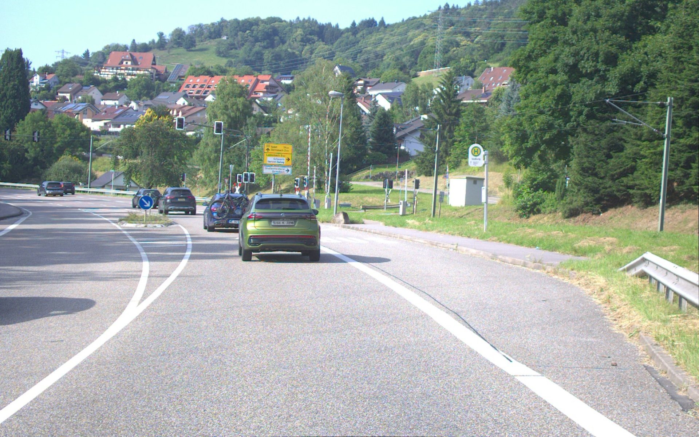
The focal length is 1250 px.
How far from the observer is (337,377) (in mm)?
10531

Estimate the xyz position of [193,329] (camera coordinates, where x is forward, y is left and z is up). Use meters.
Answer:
(14.11, 1.74, -1.30)

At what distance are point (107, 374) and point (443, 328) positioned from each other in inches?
198

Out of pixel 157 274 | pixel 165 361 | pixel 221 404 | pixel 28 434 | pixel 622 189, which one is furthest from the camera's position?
pixel 622 189

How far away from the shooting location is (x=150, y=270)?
23.7m

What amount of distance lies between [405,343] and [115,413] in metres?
4.70

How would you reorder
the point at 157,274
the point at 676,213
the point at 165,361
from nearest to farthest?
the point at 165,361 < the point at 157,274 < the point at 676,213

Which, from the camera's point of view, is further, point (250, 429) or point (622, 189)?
point (622, 189)

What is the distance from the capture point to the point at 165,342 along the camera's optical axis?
12.8m

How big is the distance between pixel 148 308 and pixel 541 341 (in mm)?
5629

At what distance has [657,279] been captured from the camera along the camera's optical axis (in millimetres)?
19344

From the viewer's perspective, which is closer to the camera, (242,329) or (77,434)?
(77,434)

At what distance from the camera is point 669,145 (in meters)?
74.9

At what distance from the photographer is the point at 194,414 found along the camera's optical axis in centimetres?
865

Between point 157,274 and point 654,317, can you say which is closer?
point 654,317

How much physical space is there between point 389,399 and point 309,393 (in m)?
0.70

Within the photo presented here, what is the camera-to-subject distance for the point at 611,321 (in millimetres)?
15545

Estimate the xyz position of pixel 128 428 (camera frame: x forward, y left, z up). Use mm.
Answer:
(8290, 1452, -1411)

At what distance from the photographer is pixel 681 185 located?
73757 millimetres

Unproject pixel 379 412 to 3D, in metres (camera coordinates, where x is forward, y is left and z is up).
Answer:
(8.91, -0.23, -1.40)

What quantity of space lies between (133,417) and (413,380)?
8.78 feet

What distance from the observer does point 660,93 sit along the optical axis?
257 feet

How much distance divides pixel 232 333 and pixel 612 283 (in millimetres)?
8446
